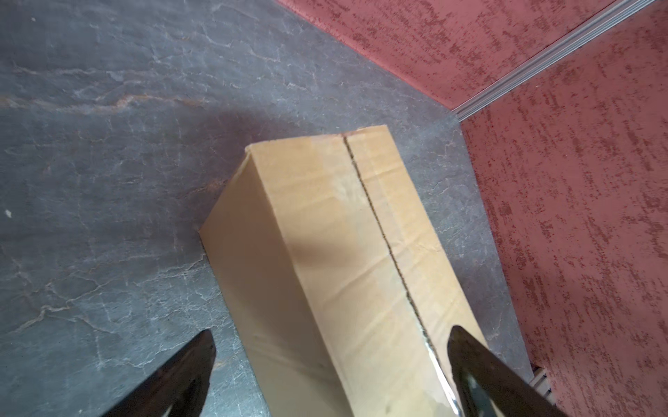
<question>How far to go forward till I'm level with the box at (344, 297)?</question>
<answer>31 mm</answer>
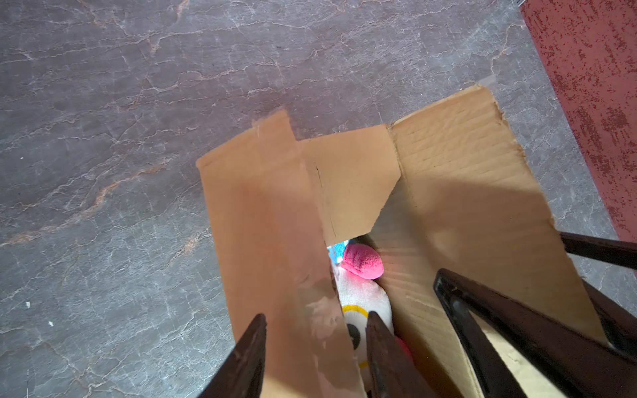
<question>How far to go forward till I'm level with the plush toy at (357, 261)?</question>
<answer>102 mm</answer>
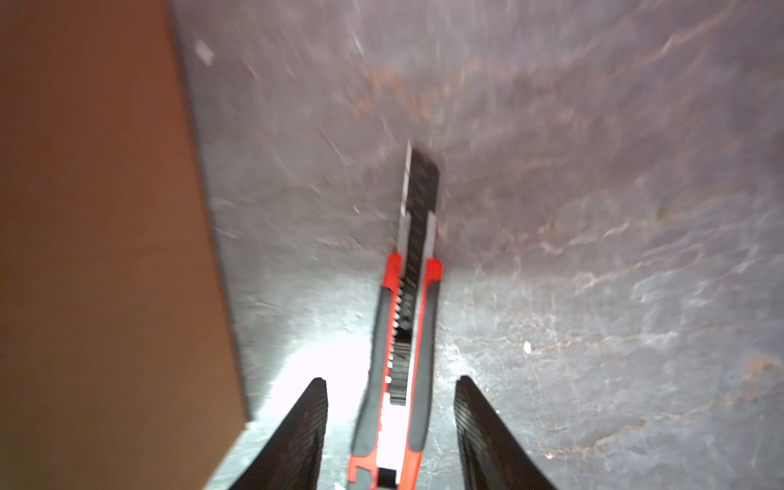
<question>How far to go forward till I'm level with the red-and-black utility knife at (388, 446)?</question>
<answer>25 mm</answer>
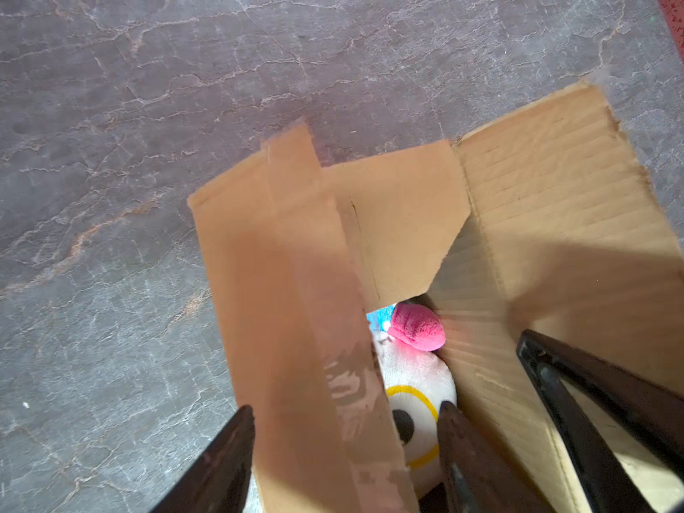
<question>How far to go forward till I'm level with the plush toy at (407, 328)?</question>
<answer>95 mm</answer>
